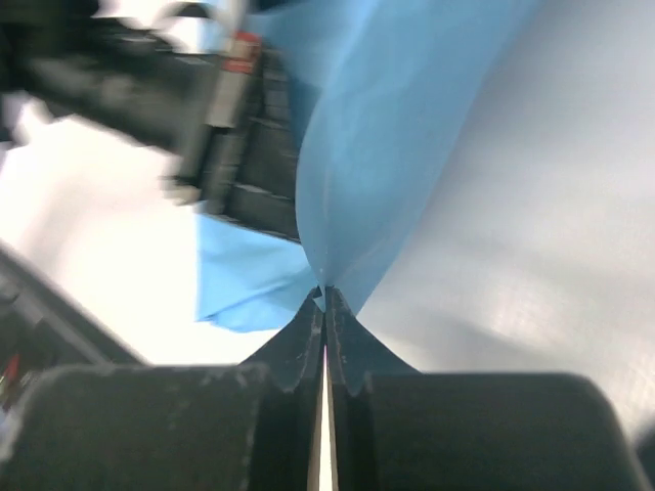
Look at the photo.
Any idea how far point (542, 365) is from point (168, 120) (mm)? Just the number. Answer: 224
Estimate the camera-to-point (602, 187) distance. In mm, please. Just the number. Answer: 188
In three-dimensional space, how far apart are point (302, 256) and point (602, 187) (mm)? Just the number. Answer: 169
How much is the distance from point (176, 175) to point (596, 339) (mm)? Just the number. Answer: 217
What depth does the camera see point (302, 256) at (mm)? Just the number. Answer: 264
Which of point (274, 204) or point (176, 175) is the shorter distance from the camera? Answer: point (176, 175)
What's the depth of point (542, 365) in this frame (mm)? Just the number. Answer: 188
